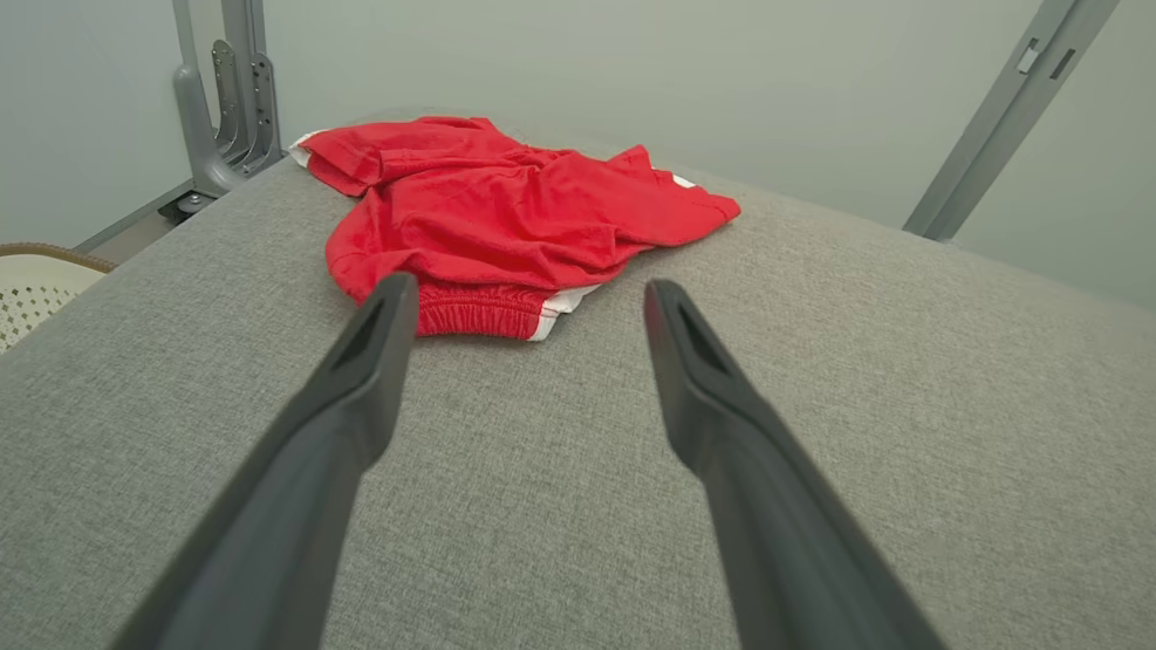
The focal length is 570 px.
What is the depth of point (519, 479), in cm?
22.0
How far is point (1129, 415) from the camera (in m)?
0.291
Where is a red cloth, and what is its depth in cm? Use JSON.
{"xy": [515, 221], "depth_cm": 30.0}
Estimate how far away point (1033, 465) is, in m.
0.255
